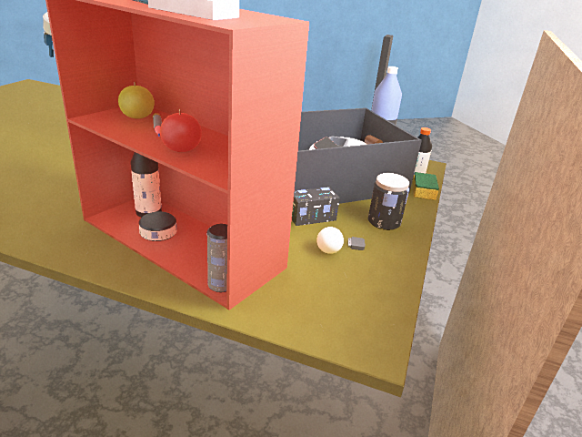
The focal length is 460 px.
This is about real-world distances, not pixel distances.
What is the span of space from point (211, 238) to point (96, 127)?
361 millimetres

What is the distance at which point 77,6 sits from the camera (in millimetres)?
927

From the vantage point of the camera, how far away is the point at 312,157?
3.901 feet

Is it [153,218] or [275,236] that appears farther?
[153,218]

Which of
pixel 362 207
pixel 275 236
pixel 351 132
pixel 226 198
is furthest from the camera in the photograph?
pixel 351 132

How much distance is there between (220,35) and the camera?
894 mm

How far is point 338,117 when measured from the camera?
1511 millimetres

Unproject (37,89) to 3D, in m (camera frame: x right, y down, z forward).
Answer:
(-1.091, -0.554, 1.990)

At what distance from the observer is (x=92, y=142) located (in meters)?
1.063

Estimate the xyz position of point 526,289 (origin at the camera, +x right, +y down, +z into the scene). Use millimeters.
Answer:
(423, 128, 828)

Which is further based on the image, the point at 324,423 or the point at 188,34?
the point at 324,423

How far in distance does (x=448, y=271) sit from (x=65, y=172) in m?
1.949

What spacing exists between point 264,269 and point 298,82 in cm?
37.6

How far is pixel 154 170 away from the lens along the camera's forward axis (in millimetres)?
1097

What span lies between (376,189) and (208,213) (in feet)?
1.385

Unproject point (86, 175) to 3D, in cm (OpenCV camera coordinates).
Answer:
(-47.8, -10.1, 108.2)

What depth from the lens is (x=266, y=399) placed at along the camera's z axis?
1707 millimetres

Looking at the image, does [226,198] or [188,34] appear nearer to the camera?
[188,34]

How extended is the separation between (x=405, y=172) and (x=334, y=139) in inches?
10.14

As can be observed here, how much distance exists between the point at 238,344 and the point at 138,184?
103.7cm

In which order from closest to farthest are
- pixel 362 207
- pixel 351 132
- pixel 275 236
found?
pixel 275 236, pixel 362 207, pixel 351 132

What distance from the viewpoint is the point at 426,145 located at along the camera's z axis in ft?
4.667

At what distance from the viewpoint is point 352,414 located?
1.679 m
